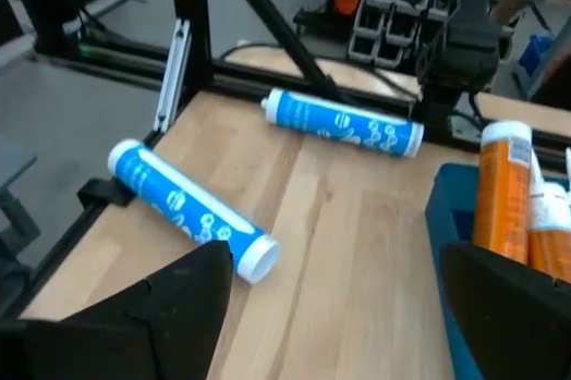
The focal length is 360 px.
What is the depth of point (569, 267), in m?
0.314
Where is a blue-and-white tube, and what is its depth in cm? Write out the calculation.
Pixel: (198, 213)
Opposite edges: (178, 227), (205, 191)
Size in the image = sqrt((205 - 178)**2 + (227 - 191)**2) = 45 px
Actual size ~ 4.4 cm
Depth = focal length * actual size / size in the image = 360 * 4.4 / 45 = 35.2 cm
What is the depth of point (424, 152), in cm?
50.8
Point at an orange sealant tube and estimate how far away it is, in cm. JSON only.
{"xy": [507, 135], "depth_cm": 36.3}
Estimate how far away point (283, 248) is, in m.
0.377
